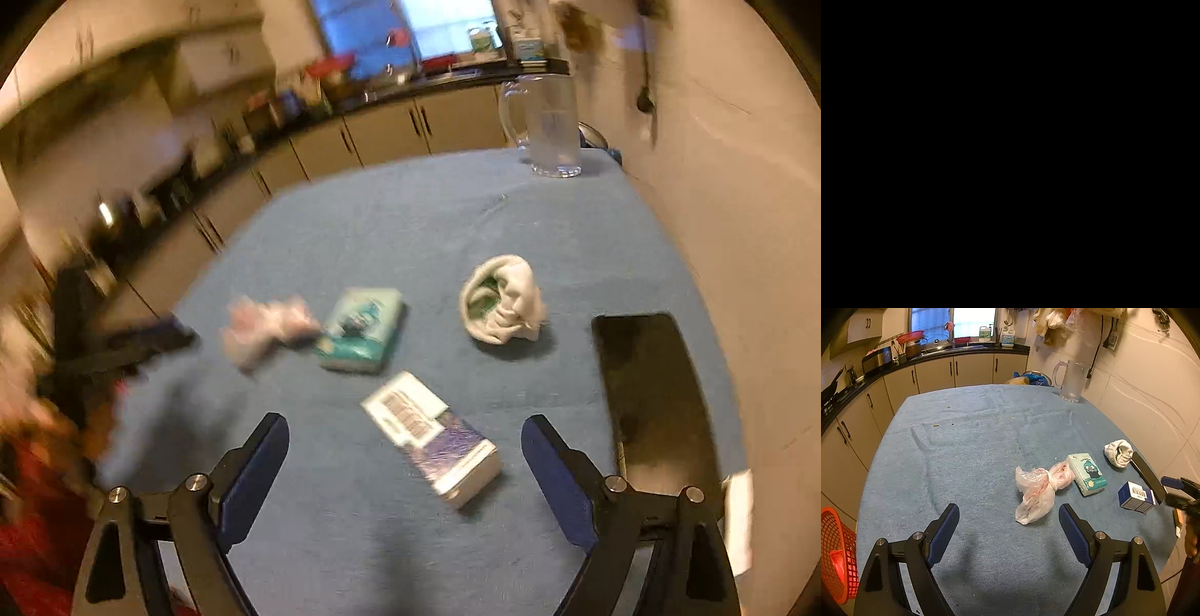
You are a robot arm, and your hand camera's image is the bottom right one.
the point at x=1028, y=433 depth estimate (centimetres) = 29.3
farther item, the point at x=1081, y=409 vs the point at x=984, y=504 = point at x=1081, y=409
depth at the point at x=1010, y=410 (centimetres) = 34.7
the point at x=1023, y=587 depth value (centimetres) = 11.9
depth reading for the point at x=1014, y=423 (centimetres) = 31.1
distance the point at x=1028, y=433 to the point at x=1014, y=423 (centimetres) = 4.2
